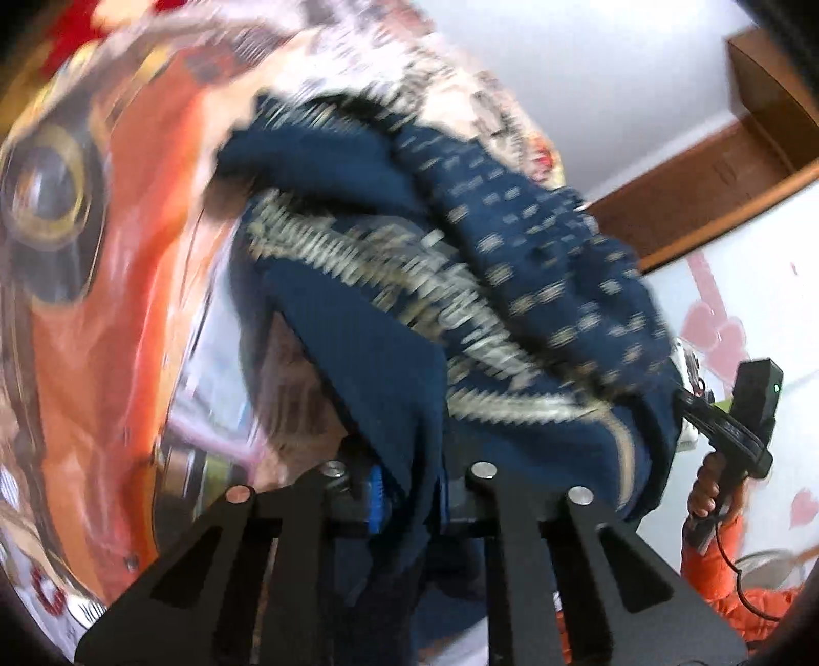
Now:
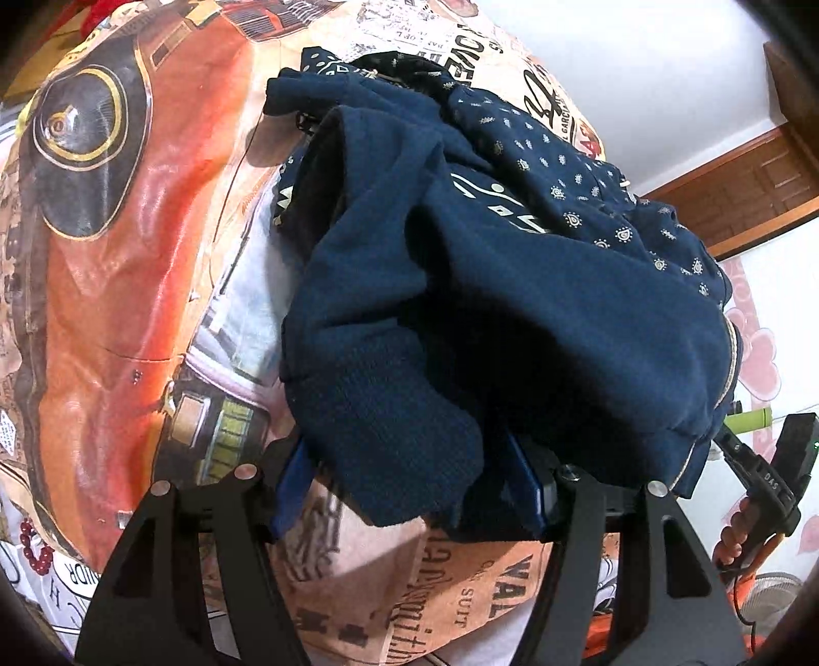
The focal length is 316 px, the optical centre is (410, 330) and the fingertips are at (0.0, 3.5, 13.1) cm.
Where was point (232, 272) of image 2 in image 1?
[200, 334]
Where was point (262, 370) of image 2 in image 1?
[236, 424]
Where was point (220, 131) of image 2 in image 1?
[177, 192]
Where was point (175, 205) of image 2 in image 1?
[142, 270]
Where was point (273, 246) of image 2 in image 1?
[235, 305]
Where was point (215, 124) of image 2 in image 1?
[171, 185]
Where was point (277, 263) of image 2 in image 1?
[241, 322]
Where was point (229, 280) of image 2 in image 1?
[198, 341]
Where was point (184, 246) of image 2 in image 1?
[154, 310]
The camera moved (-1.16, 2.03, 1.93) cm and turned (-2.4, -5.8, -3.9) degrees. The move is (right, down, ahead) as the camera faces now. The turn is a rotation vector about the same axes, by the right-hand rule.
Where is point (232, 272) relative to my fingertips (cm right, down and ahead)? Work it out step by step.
Match in image 1: (200, 334)
Lens distortion: too large to triangulate
Depth by eye ~ 15.7 cm
Right of the camera ~ -10.1 cm
Down from the camera ~ -3.3 cm
From the fingertips = (right, down, depth) - fingertips = (-10.1, -3.3, 15.7) - (0.0, 3.5, 13.1) = (-10.1, -6.8, 2.6) cm
Between the fingers? no
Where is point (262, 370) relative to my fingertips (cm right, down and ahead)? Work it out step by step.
Match in image 1: (236, 424)
Lens distortion: too large to triangulate
Depth by eye ~ 14.3 cm
Right of the camera ~ -7.3 cm
Down from the camera ~ 2.0 cm
From the fingertips = (right, down, depth) - fingertips = (-7.3, 2.0, 14.3) - (0.0, 3.5, 13.1) = (-7.3, -1.5, 1.2) cm
Between the fingers? no
